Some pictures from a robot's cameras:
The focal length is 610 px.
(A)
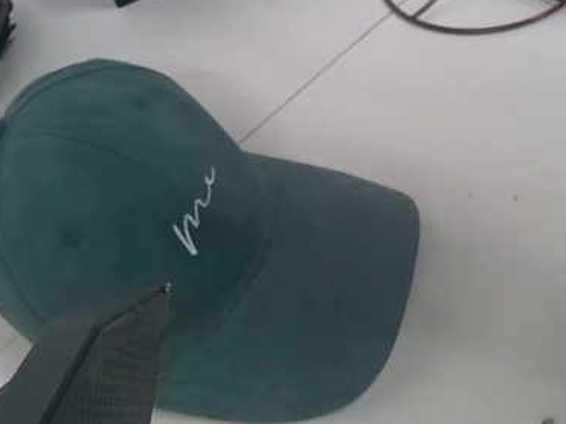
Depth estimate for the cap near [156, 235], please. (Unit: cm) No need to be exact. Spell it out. twenty-eight centimetres
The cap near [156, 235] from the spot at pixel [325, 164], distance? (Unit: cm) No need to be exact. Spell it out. fourteen centimetres
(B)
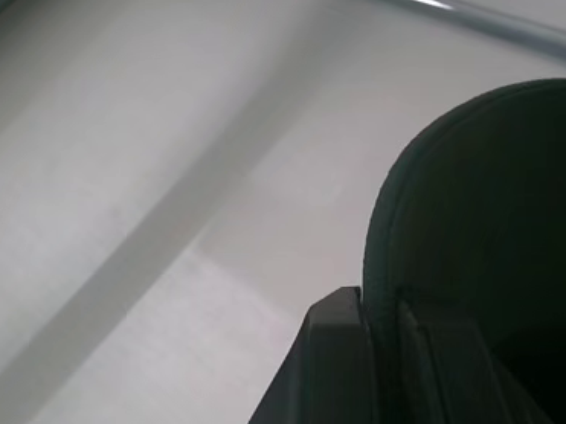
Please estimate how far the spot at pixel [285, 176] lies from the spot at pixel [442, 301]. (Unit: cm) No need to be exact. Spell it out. seventy-nine centimetres
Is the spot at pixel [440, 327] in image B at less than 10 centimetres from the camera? yes
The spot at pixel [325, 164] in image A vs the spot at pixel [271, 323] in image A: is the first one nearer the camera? no
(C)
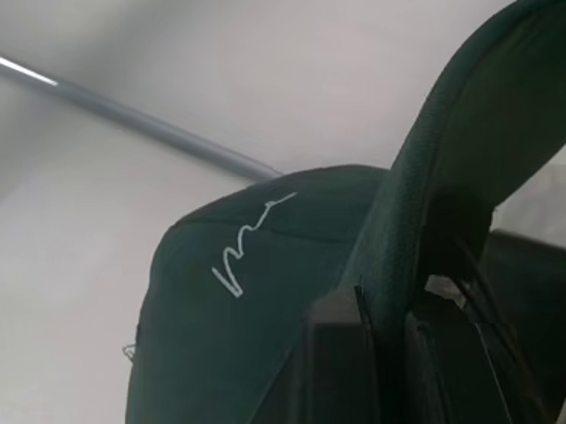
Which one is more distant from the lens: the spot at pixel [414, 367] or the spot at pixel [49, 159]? the spot at pixel [49, 159]
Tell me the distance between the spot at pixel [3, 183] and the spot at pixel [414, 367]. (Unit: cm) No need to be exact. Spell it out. one hundred centimetres
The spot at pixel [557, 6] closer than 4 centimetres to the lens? no
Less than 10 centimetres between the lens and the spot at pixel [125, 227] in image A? no
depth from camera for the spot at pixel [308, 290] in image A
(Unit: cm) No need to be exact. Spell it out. thirty centimetres
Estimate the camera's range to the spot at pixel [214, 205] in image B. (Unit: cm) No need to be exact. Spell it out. eighty-eight centimetres
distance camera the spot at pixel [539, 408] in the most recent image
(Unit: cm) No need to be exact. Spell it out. six centimetres
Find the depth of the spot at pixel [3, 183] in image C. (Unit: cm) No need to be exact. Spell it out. ninety-six centimetres
